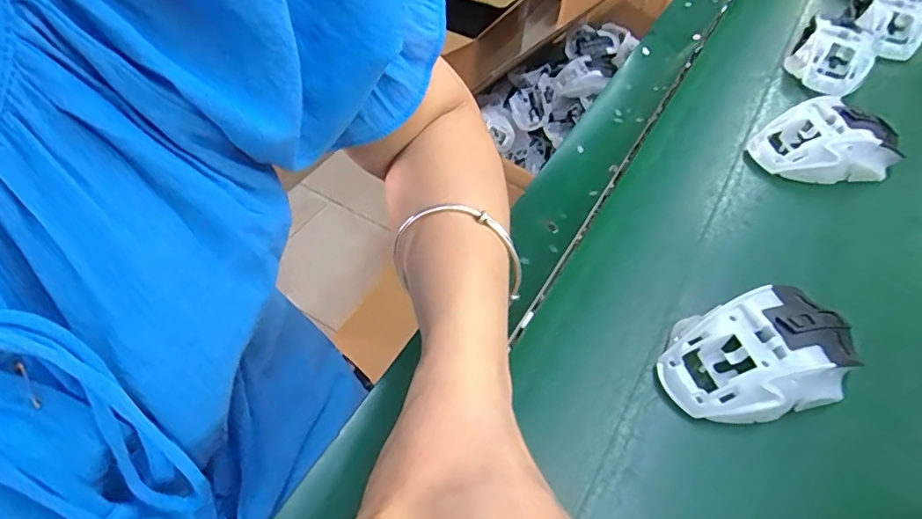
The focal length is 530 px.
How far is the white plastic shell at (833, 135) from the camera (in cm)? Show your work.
Opposite edges: (746, 143), (898, 143)
Physical size ~ 11.9 cm
Size in the image = 898 - 746 = 152 px
Distance = focal length * physical size / size in the image = 530 * 11.9 / 152 = 41.5 cm
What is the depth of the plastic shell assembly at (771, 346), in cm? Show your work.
Opposite edges: (660, 385), (851, 329)
Physical size ~ 11.2 cm
Size in the image = sqrt((851 - 660)**2 + (385 - 329)**2) = 199 px
Distance = focal length * physical size / size in the image = 530 * 11.2 / 199 = 29.8 cm
